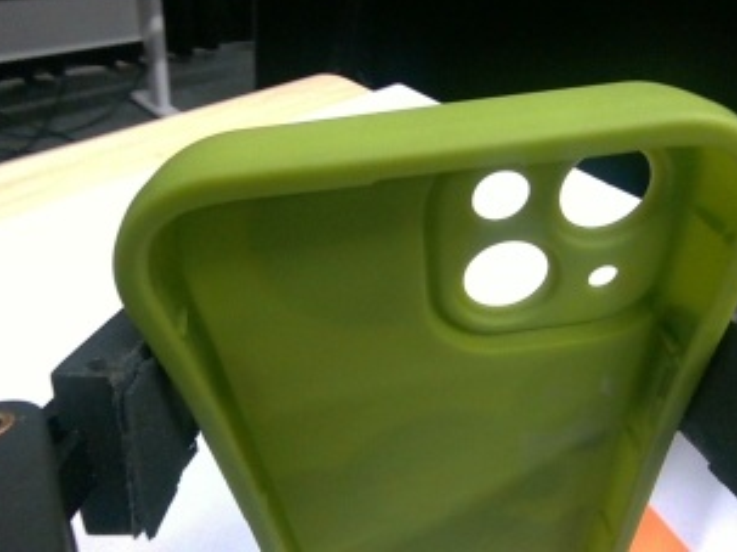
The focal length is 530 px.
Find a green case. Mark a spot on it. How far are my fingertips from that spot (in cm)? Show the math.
Where the fingertips would meet: pixel (431, 295), depth ≈ 11.4 cm
Green case: pixel (407, 368), depth ≈ 7.9 cm
Ahead = object depth - fingertip depth = 7.9 - 11.4 = -3.5 cm
Right of the fingertips ≈ -0.7 cm
Down from the fingertips ≈ 0.9 cm
Straight-line distance = √(ahead² + right² + down²) = √((-3.5)² + (-0.7)² + 0.9²) = 3.7 cm
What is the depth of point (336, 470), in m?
0.091
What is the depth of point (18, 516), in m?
0.047
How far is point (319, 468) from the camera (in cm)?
9.0
